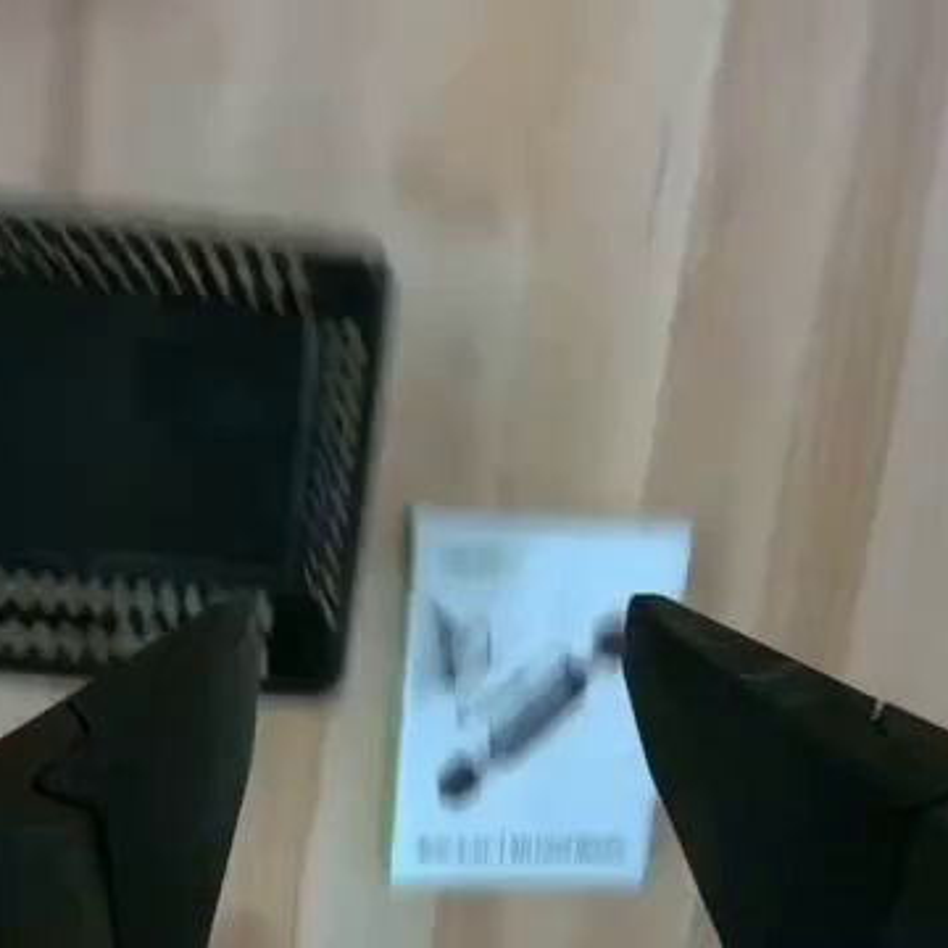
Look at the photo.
Do I correct left or right to get aligned with the basket at (40, 433)? Answer: The basket at (40, 433) lies to the gripper's left.
What's the depth of the basket at (40, 433) in this frame? Answer: The basket at (40, 433) has a depth from the camera of 24.1 cm.
